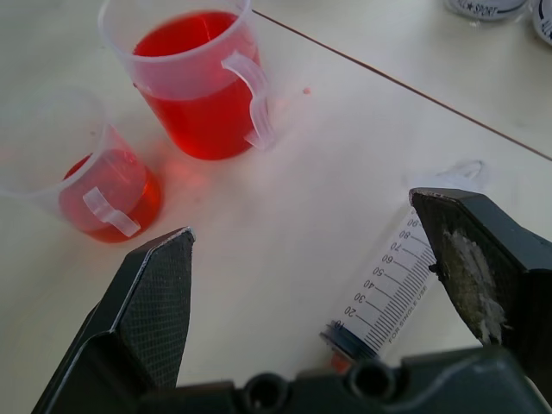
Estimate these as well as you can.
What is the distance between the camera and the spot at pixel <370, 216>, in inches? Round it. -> 9 inches
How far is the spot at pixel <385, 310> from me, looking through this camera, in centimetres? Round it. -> 20 centimetres
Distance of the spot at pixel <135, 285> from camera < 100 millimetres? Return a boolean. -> True
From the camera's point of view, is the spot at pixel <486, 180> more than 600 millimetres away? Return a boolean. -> False
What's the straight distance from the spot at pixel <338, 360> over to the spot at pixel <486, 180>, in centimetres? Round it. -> 16 centimetres
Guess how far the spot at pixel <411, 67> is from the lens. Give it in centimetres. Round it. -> 28 centimetres
